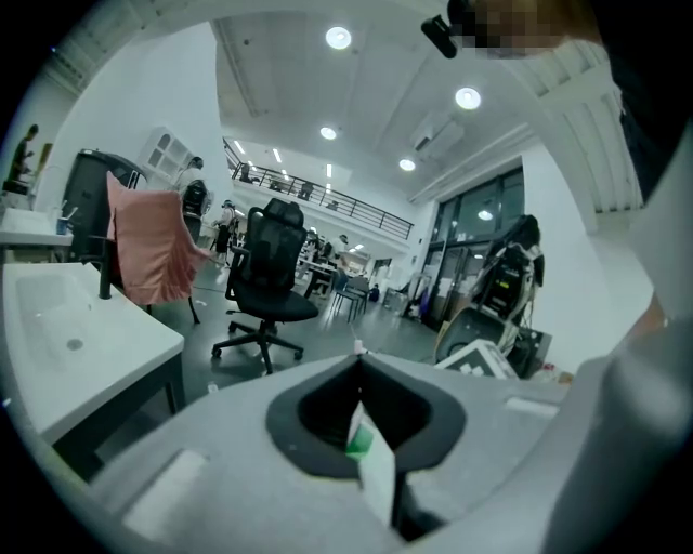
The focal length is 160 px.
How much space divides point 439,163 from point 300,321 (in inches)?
242.60

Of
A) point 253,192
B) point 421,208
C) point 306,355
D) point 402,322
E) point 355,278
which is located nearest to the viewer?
point 306,355

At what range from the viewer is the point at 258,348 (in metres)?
1.084

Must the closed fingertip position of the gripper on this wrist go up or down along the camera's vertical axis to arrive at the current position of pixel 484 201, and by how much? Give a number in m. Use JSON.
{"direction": "up", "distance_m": 2.024}

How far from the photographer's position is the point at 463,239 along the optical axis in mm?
3939

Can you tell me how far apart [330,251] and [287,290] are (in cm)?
234.0

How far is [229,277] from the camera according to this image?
2.697 feet

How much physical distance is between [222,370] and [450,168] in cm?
655.4

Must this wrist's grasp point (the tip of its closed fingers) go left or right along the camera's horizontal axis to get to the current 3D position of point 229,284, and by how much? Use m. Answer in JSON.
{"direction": "left", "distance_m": 0.756}

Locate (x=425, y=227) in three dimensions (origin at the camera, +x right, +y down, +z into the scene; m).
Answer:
(2.526, -1.672, 5.549)

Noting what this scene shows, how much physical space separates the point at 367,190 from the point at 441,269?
4143 millimetres

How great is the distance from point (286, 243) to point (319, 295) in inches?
98.21

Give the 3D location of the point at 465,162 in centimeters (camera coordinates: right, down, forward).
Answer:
(297.8, -302.0, 343.1)

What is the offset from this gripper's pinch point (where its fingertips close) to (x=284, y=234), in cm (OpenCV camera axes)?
(-58.5, -37.6, 114.0)

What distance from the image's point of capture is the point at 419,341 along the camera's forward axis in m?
2.710

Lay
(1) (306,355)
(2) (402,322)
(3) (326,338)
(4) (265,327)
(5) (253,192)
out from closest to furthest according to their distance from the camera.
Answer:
(4) (265,327)
(1) (306,355)
(3) (326,338)
(2) (402,322)
(5) (253,192)

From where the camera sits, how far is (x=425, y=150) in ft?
12.962

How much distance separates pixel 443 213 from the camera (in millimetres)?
5246

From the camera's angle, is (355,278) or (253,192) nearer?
(355,278)

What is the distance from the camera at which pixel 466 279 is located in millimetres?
3671

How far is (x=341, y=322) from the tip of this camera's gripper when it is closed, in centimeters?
246.0

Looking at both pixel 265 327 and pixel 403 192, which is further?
pixel 403 192

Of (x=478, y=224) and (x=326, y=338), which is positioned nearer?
(x=326, y=338)

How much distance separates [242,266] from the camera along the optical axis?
40.37 inches

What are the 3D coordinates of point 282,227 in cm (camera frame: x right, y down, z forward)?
(-59.1, -37.4, 123.2)

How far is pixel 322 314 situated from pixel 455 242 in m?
4.076

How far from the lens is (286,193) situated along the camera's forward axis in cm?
558.8
